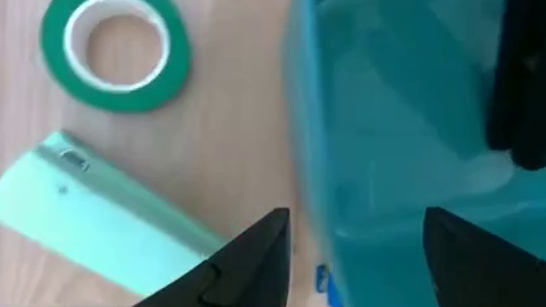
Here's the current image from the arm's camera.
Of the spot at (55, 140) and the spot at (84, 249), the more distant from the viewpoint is the spot at (55, 140).
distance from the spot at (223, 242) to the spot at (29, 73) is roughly 125 mm
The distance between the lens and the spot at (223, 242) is 222 mm.
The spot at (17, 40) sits 207 mm from the camera.
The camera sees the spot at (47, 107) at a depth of 210 mm.
